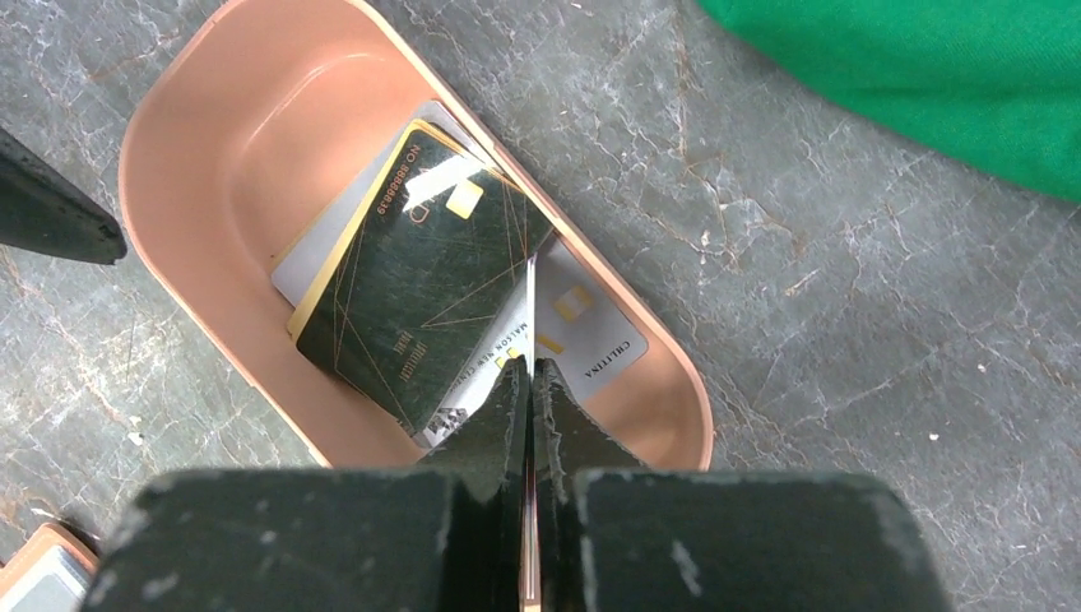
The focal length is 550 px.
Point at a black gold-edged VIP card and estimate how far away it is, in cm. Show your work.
Pixel: (422, 270)
Edges: (348, 381), (486, 168)
Size in pixels = √((486 - 348)² + (381 - 168)²) = 254 px
Actual size ≈ 8.4 cm
Distance = focal length · actual size / size in pixels = 550 · 8.4 / 254 = 18.2 cm
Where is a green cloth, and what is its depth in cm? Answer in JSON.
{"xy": [959, 69], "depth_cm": 13.2}
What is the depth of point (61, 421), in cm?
22.5
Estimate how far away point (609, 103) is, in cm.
18.0
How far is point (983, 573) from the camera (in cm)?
17.8
